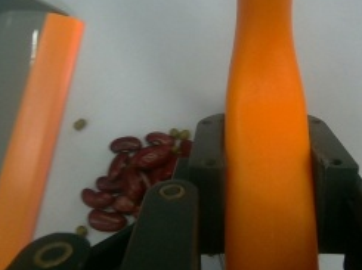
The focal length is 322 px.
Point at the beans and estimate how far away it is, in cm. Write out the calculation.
Position in the image: (127, 182)
Opposite edges: (87, 218), (166, 132)
Span in the image = √((166 - 87)² + (218 - 132)²) = 117 px
Physical span ≈ 5.0 cm
Distance = focal length × physical span / span in the image = 322 × 5.0 / 117 = 13.8 cm
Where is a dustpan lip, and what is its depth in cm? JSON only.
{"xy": [39, 137], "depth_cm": 14.5}
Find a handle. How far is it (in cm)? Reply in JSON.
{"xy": [265, 129], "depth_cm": 8.6}
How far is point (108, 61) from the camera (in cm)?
16.0
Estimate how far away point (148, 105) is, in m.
0.154
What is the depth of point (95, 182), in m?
0.145
